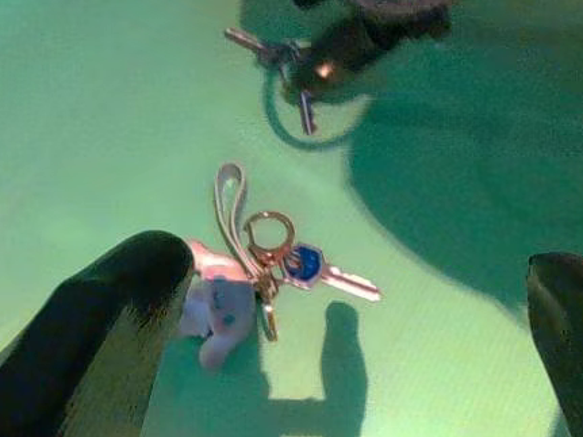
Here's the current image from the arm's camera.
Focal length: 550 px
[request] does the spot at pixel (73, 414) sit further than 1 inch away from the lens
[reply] yes
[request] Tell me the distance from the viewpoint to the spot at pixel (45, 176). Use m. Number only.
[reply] 0.265
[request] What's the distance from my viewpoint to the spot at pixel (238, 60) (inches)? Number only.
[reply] 11.8
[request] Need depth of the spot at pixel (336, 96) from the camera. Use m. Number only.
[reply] 0.288
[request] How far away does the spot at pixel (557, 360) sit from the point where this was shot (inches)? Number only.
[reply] 3.6
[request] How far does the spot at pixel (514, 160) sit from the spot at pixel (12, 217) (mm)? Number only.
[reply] 241
